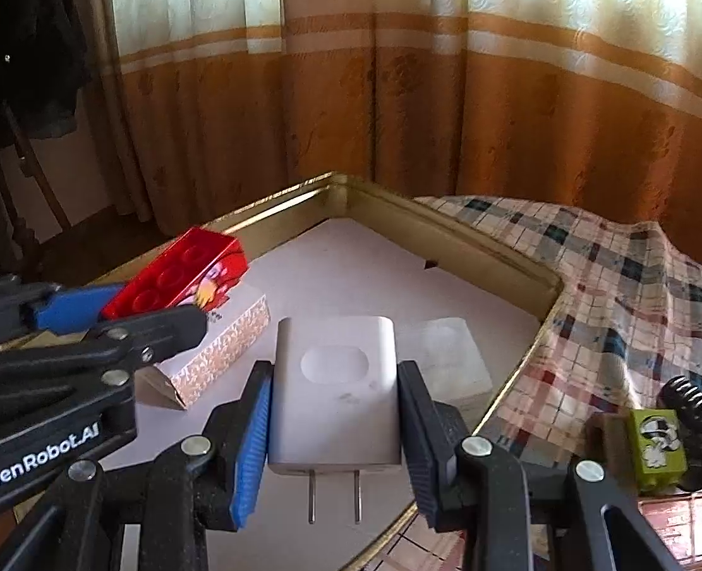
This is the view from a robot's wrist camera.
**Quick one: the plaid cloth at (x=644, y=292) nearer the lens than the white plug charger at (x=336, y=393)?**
nope

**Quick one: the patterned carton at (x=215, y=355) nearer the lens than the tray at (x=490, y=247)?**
yep

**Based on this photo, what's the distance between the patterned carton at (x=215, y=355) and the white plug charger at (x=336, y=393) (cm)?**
10.8

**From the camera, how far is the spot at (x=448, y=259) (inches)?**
10.4

